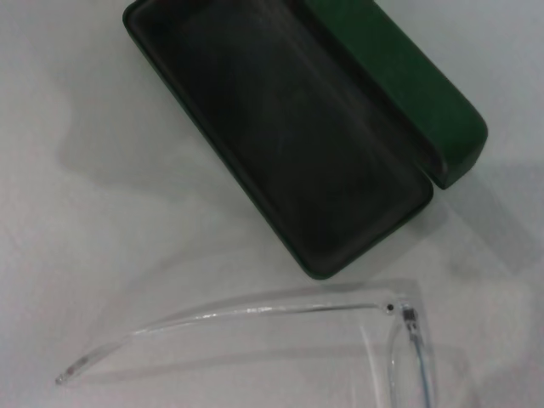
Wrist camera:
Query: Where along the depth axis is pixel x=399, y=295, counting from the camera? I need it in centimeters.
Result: Its depth is about 22.8 cm.
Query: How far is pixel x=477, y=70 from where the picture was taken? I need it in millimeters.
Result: 252 mm from the camera.
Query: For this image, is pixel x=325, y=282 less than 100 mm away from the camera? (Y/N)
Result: N
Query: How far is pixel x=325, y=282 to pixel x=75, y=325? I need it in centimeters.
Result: Close to 11.3 cm.
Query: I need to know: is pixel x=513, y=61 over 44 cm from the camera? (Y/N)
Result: N
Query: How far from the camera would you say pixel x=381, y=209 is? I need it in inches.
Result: About 9.2 in from the camera.
